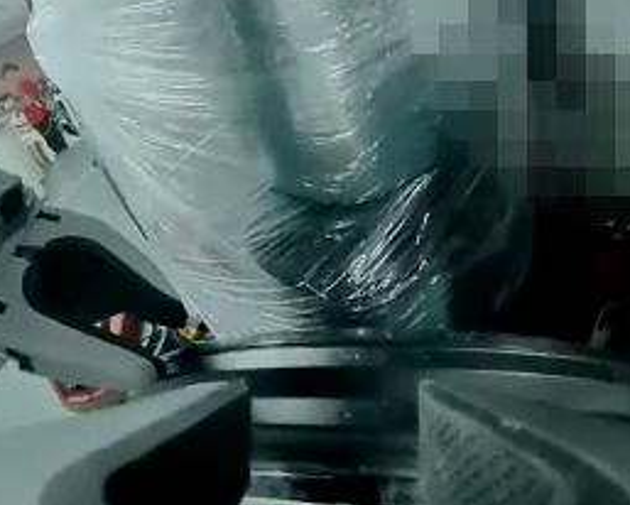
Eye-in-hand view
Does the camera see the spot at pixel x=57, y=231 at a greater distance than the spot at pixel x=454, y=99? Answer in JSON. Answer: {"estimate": false}
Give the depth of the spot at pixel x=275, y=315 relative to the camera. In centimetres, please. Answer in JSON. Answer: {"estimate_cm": 40.4}
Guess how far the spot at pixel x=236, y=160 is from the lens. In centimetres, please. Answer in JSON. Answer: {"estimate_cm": 31.3}
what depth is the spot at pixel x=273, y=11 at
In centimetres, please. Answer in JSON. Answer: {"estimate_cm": 23.3}
